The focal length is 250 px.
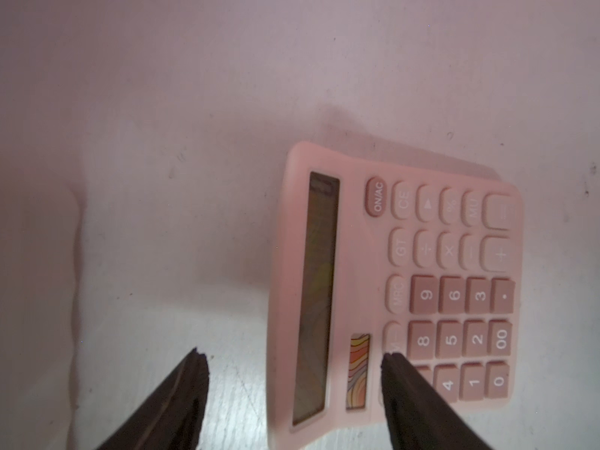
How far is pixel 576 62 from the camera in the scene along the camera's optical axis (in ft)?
0.523

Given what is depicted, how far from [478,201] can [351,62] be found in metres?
0.099

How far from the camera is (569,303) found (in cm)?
15.6

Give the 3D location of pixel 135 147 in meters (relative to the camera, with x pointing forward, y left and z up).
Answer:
(0.131, 0.085, 0.037)

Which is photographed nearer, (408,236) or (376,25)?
(408,236)

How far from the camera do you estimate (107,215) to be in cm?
12.9

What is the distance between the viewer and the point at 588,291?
0.518 ft

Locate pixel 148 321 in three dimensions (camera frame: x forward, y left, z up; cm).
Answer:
(13.2, 8.0, -4.8)

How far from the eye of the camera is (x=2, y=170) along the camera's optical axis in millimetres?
124

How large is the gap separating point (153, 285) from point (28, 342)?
0.064 m

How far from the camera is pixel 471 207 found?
13.0cm

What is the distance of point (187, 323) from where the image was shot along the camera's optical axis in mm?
135

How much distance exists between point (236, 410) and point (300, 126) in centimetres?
15.0

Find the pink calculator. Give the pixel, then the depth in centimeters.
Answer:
[438,273], 12.9 centimeters

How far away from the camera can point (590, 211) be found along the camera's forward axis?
0.158 meters

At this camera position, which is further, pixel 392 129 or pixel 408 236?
pixel 392 129

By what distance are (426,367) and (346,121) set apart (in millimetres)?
129
